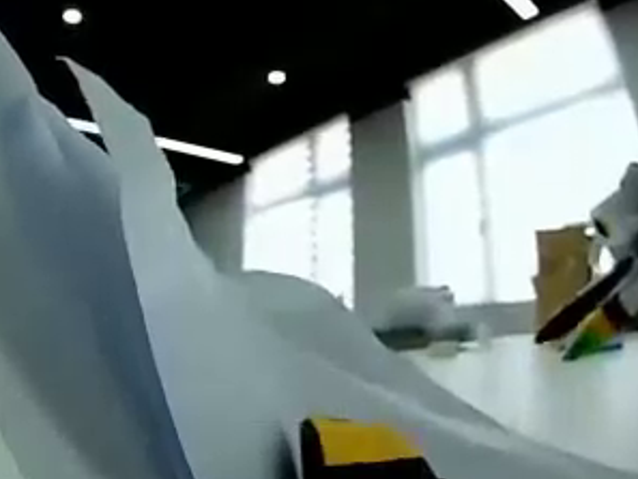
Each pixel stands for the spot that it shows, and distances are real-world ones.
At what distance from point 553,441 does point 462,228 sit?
2.801 meters

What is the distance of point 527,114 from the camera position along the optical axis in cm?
270.0

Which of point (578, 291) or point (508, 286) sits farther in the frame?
point (508, 286)

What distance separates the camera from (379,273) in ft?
11.625

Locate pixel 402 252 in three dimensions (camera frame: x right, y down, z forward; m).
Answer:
(0.635, 0.101, 3.391)

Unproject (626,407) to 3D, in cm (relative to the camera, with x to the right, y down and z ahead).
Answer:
(36.6, 20.3, 41.9)

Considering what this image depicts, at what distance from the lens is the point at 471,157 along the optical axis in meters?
3.032

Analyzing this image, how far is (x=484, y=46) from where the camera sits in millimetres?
2977

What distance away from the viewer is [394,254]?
3.455m

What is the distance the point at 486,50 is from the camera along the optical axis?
2.964 m

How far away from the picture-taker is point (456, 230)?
3078mm

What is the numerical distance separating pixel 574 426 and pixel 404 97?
3.446m

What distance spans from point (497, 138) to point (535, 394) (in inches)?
102.79

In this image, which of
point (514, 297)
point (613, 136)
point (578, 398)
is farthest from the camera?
point (514, 297)

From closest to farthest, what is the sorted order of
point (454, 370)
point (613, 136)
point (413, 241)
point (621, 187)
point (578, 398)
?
point (621, 187), point (578, 398), point (454, 370), point (613, 136), point (413, 241)

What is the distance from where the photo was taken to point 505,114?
2.836m

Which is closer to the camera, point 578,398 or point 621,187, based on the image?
point 621,187

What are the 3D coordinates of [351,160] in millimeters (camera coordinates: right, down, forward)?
(288, -691, 3920)

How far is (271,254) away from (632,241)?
446.3 cm

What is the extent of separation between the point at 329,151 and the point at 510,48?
198.5 centimetres

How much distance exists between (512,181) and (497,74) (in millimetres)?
797

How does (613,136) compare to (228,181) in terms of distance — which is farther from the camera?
(228,181)

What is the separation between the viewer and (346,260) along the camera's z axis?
12.838ft
